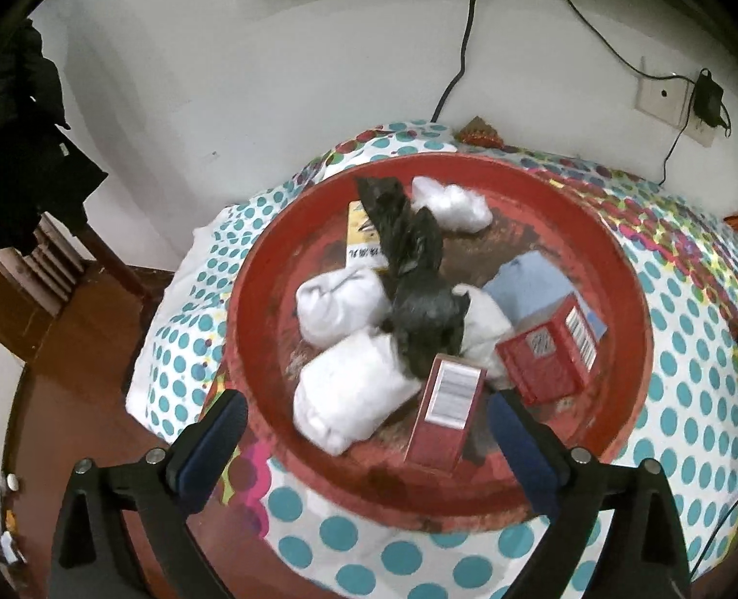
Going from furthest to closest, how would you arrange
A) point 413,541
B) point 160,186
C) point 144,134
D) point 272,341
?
point 160,186 → point 144,134 → point 272,341 → point 413,541

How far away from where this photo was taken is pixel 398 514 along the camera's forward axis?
114 mm

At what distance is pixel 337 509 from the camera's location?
15.0 cm

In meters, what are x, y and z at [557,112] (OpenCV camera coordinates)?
(0.254, -0.256, 0.284)

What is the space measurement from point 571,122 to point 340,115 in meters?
0.343

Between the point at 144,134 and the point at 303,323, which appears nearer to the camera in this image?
the point at 303,323

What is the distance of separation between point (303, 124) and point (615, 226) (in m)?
0.474

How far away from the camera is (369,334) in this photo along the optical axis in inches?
5.98

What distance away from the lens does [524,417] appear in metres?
0.082

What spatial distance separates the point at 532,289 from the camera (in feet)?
0.581

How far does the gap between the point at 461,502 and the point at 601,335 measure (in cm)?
15.2

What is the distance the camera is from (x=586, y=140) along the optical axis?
0.968 ft

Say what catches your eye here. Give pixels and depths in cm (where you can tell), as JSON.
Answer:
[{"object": "pale blue cloth", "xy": [529, 289], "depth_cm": 17.8}, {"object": "clear plastic wad", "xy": [451, 206]}, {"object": "crumpled black plastic bag", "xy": [417, 298], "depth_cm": 15.0}, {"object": "round red tray", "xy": [626, 289]}, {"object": "yellow flat packet", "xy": [362, 231], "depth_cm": 23.7}]

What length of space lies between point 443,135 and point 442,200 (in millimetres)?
163

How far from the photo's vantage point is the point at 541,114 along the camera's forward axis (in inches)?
11.74

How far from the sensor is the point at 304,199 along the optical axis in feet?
0.881

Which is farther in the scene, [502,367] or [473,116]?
[473,116]

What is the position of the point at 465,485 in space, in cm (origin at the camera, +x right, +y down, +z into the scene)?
(5.8, 11.1, 14.7)
